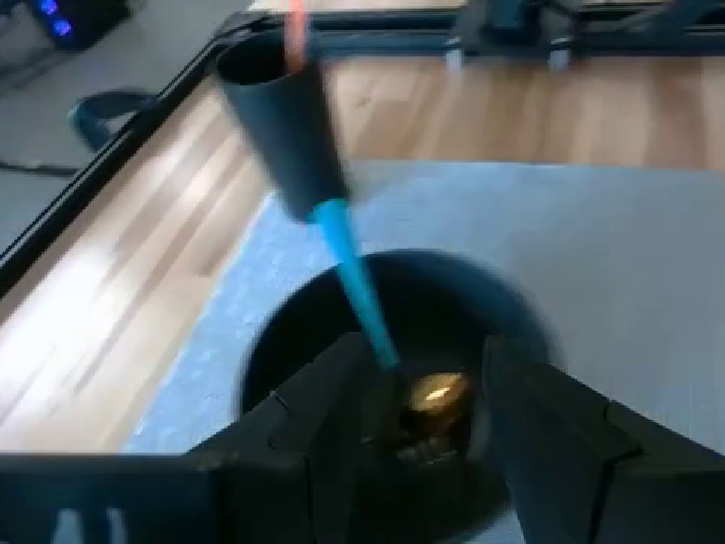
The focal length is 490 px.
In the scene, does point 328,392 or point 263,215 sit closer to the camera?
point 328,392

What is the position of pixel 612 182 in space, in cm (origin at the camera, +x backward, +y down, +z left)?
(-37.0, -7.0, -19.5)

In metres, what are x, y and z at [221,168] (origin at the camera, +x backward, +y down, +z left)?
(-0.493, -0.102, 0.139)

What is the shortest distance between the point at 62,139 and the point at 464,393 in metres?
2.827

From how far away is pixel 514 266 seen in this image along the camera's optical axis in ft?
1.112

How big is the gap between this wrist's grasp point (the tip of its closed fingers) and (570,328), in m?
0.223

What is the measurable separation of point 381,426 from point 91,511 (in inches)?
8.81

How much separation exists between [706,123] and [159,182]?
503 mm

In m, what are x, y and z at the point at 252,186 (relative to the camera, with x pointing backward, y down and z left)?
(-0.464, -0.080, 0.102)

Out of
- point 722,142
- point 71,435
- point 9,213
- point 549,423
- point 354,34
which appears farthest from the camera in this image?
point 9,213

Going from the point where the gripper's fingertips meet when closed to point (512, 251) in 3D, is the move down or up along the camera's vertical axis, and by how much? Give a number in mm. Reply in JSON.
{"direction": "up", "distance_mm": 35}

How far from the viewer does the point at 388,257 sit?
0.268 metres

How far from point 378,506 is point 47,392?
0.895 ft

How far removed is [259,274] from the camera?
38.9 cm

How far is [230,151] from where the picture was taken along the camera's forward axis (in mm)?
510

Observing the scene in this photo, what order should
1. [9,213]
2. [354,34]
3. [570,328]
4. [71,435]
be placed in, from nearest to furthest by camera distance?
[570,328] → [71,435] → [354,34] → [9,213]

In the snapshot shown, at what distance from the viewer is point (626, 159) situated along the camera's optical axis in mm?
383

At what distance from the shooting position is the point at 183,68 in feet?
2.027

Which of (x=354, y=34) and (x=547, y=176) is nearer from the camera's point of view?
(x=547, y=176)

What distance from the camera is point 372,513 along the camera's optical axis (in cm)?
21.3

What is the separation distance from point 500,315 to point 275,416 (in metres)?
0.200

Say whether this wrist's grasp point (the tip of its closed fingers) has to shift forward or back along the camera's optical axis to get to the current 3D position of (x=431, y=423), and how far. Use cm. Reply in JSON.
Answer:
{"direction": "forward", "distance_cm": 14.1}

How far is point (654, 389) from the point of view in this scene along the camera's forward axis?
10.39 inches

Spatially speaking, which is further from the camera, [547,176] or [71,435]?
[547,176]

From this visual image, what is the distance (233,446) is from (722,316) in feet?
1.054

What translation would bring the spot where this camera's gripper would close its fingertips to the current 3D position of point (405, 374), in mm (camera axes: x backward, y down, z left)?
(-163, 37, -8)

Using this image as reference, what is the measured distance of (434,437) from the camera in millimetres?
245
